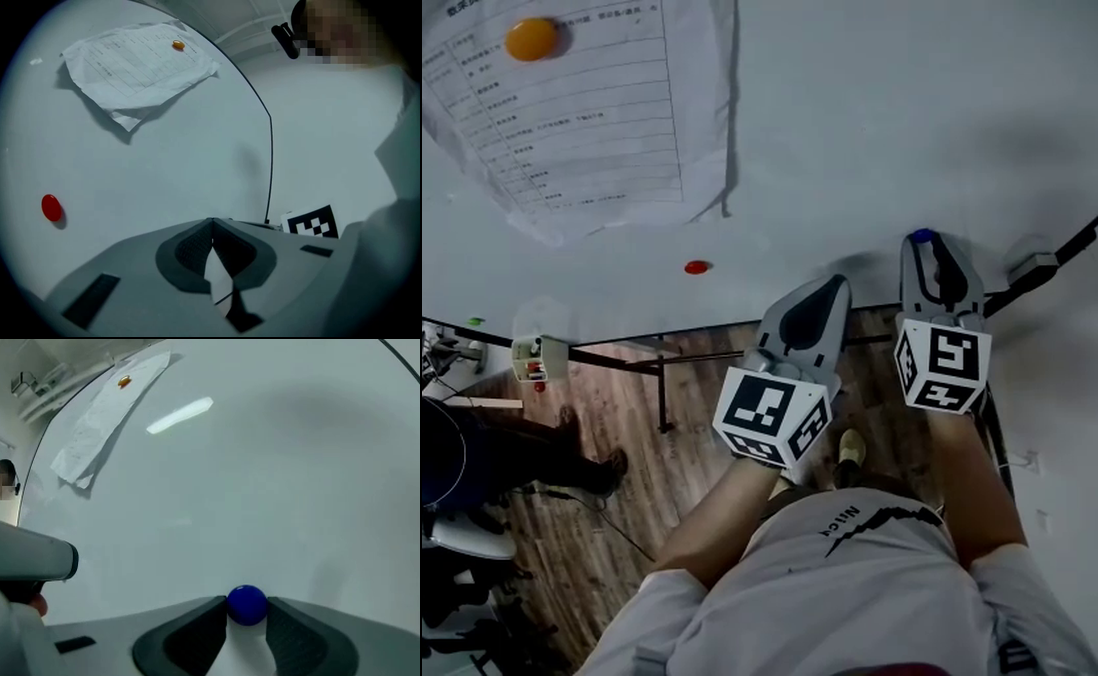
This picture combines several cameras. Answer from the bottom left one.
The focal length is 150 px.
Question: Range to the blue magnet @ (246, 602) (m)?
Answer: The camera is 0.097 m from the blue magnet @ (246, 602).

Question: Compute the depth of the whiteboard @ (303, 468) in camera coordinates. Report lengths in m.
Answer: It's 0.107 m away.

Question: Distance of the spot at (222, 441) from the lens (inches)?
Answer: It's 5.5 in away.

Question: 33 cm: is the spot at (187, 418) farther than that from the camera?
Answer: no

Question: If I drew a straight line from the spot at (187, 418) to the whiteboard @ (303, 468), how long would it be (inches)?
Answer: Straight line: 5.2 in.

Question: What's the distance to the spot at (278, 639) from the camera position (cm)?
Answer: Roughly 7.4 cm.

